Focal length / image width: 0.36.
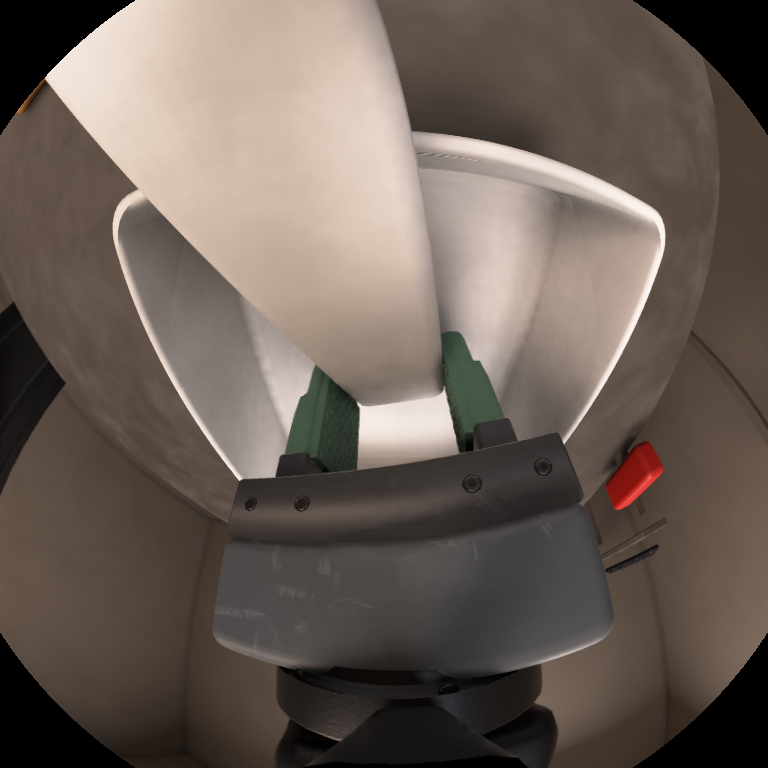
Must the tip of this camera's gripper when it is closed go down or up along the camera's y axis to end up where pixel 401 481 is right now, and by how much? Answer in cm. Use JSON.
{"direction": "down", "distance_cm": 2.8}

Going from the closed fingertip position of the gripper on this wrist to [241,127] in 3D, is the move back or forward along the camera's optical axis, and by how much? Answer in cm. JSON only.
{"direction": "back", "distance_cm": 11.0}

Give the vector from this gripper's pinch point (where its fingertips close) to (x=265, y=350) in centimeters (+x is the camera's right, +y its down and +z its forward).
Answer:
(-6.8, -1.4, 0.6)

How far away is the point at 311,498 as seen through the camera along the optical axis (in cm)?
6.6

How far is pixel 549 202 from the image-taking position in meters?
0.085

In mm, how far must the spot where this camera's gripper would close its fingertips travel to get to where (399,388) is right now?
14

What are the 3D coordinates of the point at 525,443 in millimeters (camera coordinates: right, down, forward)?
(35, 15, 61)

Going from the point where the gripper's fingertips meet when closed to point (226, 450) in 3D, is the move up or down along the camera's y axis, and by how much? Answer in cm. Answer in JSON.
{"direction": "down", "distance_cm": 3.2}

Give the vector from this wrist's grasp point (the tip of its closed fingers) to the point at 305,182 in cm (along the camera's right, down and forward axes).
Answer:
(-1.7, -2.6, -9.9)

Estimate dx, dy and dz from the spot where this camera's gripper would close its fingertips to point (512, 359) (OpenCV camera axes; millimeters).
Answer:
(67, -10, 11)

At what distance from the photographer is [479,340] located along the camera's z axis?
0.136 meters

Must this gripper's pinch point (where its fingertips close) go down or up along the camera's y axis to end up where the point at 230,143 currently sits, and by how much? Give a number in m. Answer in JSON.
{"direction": "up", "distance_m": 0.029}

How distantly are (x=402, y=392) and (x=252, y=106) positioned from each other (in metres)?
0.114

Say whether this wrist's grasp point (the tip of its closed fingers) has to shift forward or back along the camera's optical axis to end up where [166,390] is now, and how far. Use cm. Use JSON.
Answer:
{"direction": "forward", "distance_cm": 3.2}

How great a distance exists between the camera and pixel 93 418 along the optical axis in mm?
1023

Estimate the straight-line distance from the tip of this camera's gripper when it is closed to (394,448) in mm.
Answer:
85

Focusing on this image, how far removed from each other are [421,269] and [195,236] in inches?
1.77

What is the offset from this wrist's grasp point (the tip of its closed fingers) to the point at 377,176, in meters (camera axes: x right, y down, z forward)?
(-0.006, -0.027, -0.099)

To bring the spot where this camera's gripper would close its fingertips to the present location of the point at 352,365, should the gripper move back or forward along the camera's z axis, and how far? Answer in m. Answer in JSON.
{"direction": "back", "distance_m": 0.038}

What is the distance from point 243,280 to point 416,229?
3.6 centimetres
